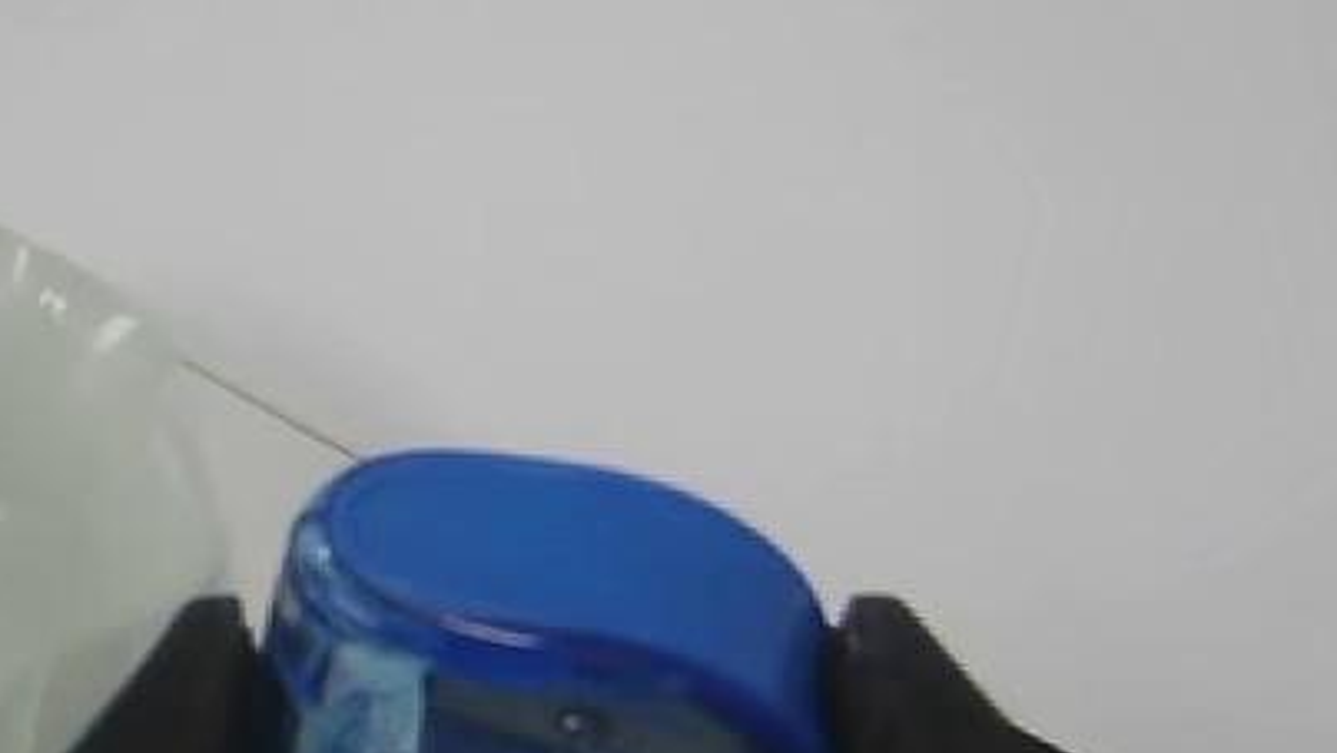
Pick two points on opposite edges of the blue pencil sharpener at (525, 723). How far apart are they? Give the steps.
True span ≈ 3.5 cm
Edge pixels: (286, 723), (821, 723)
Span in pixels = 821 − 286 = 535 px
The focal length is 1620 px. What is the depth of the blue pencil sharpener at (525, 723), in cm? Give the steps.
Distance = focal length × true span ÷ span in pixels = 1620 × 3.5 ÷ 535 = 10.6 cm
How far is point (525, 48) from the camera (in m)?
0.594
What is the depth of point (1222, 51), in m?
0.607
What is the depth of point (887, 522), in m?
0.406
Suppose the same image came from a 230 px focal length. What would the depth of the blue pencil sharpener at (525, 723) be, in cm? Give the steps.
Distance = focal length × true span ÷ span in pixels = 230 × 3.5 ÷ 535 = 1.5 cm
